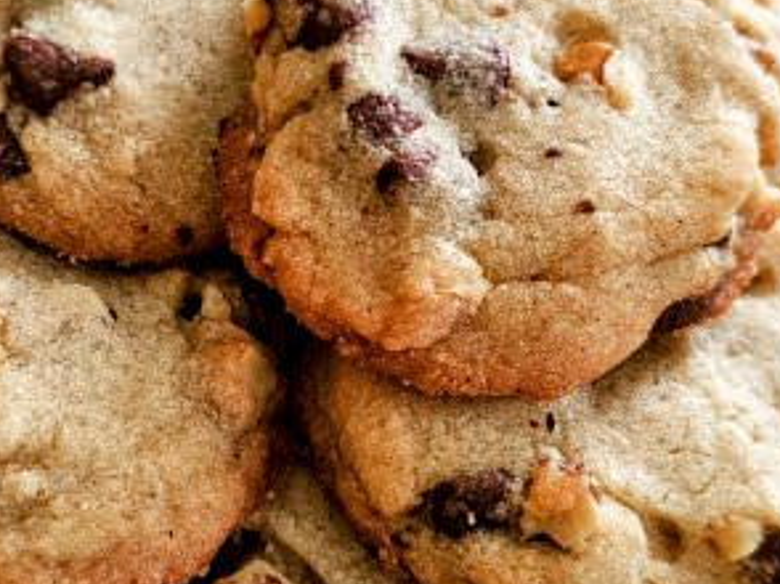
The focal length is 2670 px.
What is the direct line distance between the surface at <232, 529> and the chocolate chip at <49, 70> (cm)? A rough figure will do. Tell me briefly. Going straight from the surface at <232, 529> to the chocolate chip at <49, 70> covers 6 cm.
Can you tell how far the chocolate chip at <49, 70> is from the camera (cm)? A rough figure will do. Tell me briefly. The chocolate chip at <49, 70> appears at a camera distance of 32 cm.
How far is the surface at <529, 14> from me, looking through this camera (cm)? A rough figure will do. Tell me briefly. The z-distance from the camera to the surface at <529, 14> is 32 cm.
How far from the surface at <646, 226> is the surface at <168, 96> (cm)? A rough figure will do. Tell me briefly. Taking depth into account, the surface at <168, 96> and the surface at <646, 226> are 6 cm apart.
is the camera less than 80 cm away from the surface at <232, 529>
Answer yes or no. yes
